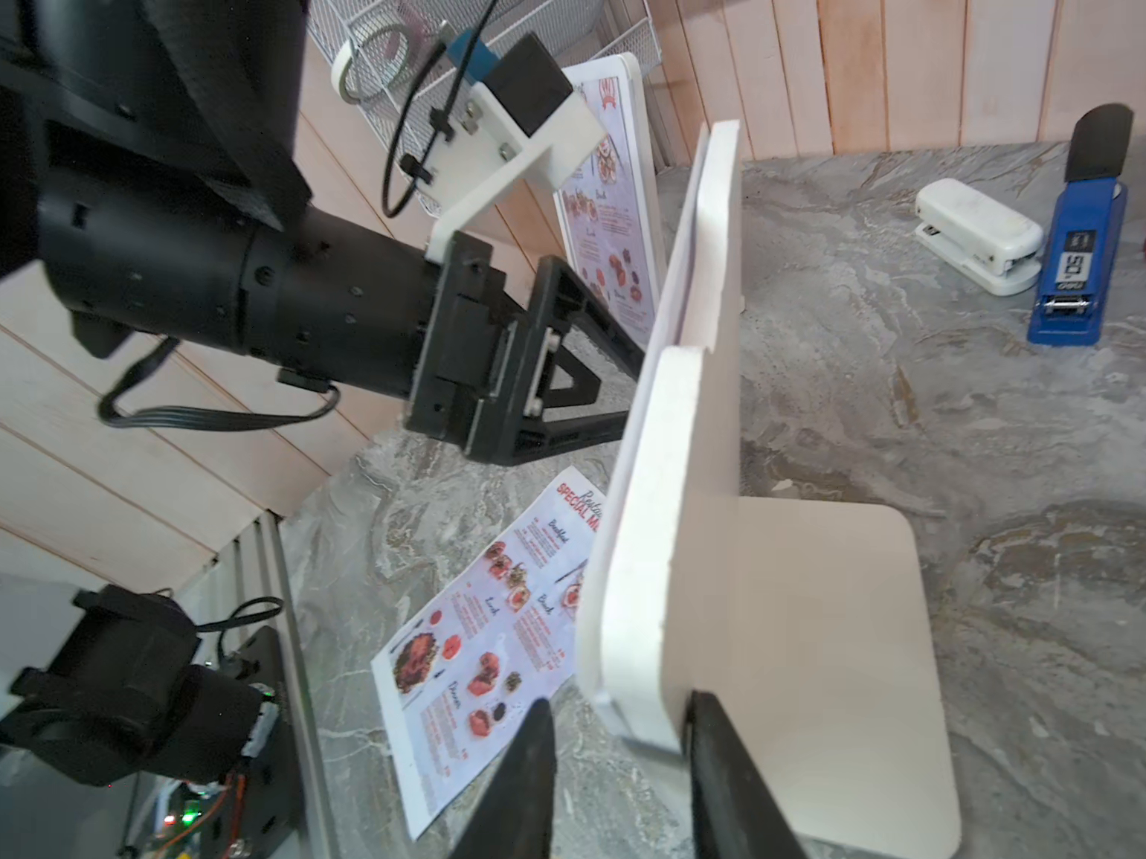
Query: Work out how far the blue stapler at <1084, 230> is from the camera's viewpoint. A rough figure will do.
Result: The blue stapler at <1084, 230> has a depth from the camera of 29 centimetres.
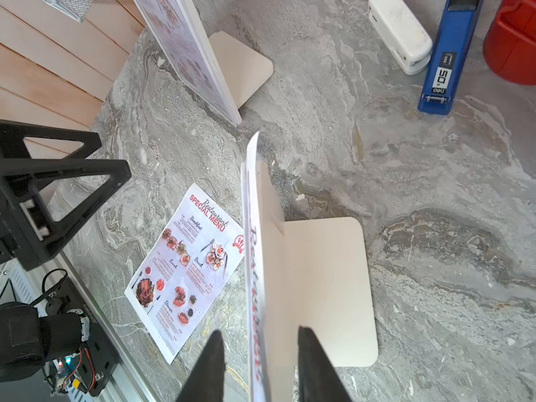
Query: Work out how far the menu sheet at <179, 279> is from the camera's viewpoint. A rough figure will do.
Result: The menu sheet at <179, 279> has a depth from the camera of 42 centimetres.
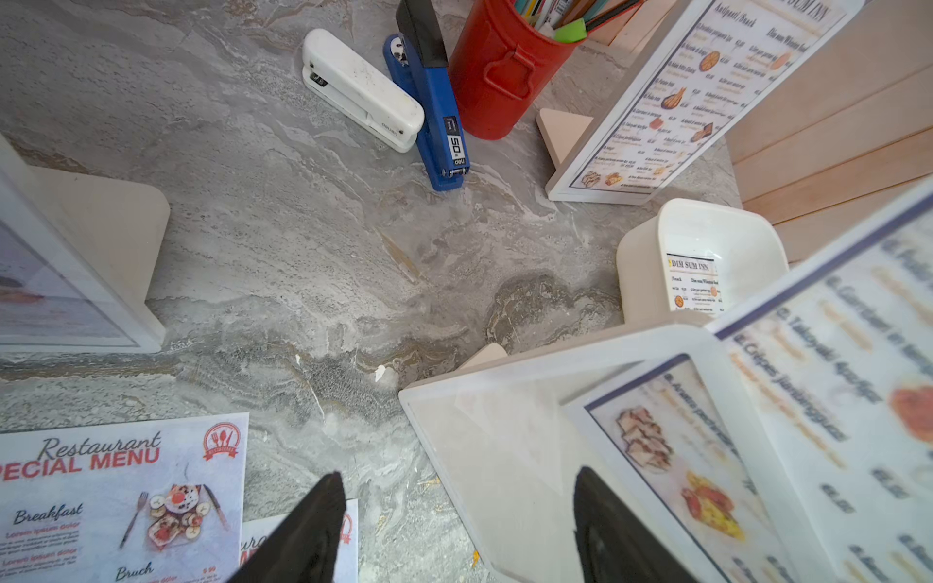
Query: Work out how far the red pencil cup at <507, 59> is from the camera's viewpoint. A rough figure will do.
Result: The red pencil cup at <507, 59> has a depth from the camera of 26 centimetres.
